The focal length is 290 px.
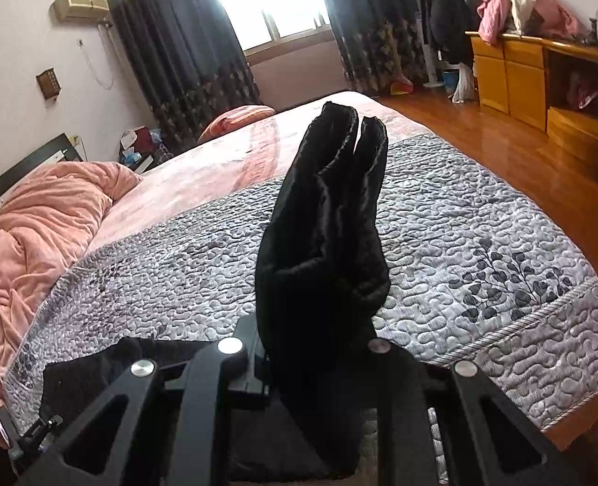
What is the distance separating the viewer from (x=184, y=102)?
2.961 metres

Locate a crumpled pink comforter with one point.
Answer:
[22,233]

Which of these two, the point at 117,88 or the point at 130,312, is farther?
the point at 117,88

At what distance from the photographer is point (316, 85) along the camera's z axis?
10.267 feet

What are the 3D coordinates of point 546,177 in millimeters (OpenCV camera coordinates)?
(1424, -339, 1153)

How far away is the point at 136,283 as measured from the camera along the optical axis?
0.690m

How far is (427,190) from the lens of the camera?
0.599 meters

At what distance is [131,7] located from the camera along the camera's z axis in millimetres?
2075

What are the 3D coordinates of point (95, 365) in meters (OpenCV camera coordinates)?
(-0.421, 0.263, 0.444)

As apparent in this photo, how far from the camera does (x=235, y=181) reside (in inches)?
39.75

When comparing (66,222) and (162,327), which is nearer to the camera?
(162,327)

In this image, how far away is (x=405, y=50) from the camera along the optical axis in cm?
283.5

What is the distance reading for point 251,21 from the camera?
2619 millimetres

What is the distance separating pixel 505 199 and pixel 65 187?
5.676 ft

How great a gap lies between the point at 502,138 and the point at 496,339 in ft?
6.419

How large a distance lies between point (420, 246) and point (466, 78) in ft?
8.767

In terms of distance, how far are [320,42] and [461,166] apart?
3.107m

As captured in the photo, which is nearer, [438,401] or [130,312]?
[438,401]
